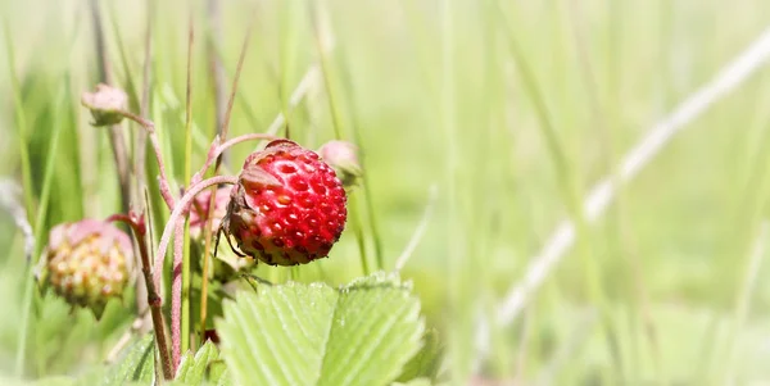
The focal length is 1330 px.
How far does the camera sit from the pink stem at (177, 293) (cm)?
13.9
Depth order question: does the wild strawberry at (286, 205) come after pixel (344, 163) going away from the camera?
No
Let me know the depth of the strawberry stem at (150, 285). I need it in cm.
13.5
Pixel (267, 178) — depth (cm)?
13.9
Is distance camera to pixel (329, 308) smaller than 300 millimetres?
Yes
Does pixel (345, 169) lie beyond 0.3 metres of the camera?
No
